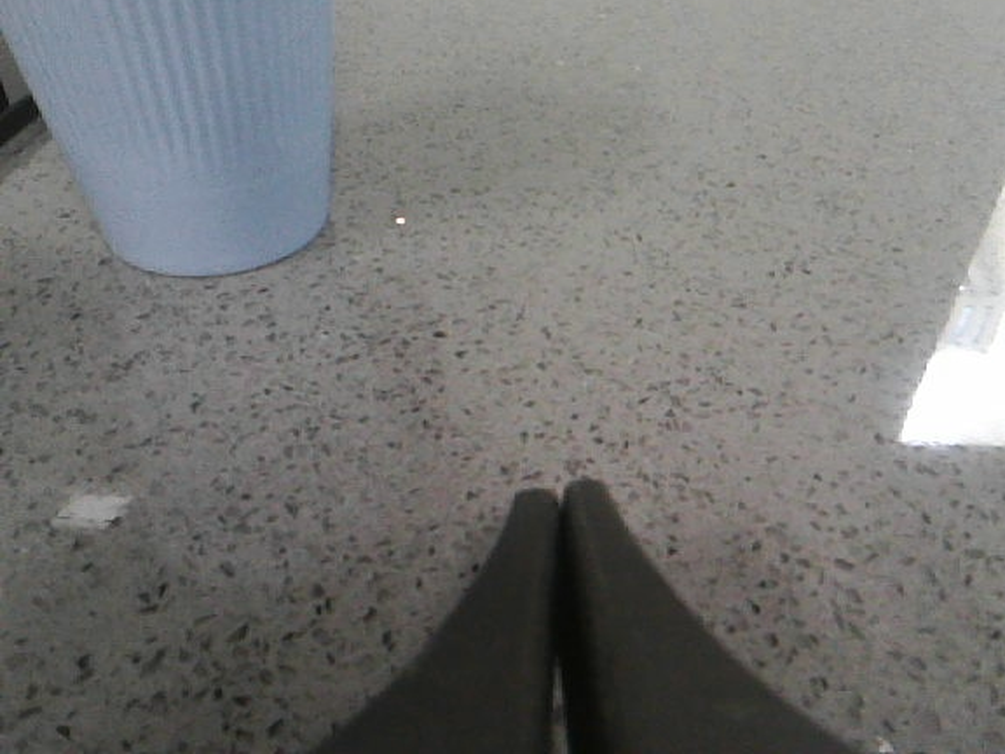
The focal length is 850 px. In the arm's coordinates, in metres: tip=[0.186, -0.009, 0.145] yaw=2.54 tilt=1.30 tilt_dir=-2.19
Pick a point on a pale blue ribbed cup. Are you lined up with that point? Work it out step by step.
Pale blue ribbed cup: at (184, 82)
Spot straight below the gripper: (563, 673)
Gap right in the image ≈ -0.077 m
Gap up in the image ≈ 0.096 m
Image right, in the arm's axes = (cos(yaw), sin(yaw)) = (cos(2.54), sin(2.54)) = (-0.824, 0.566)
Image up, in the arm's axes = (-sin(yaw), cos(yaw)) = (-0.566, -0.824)
Move = gap right × image right + gap up × image up = -0.077 × (-0.824, 0.566) + 0.096 × (-0.566, -0.824) = (0.009, -0.123) m
New position = tip + move = (0.186, -0.009) + (0.009, -0.123) = (0.195, -0.132) m
Length of the move = √(0.009² + (-0.123)²) = 0.123 m
Lined up (within 0.02 m)? 0.123 ≥ 0.02, so no
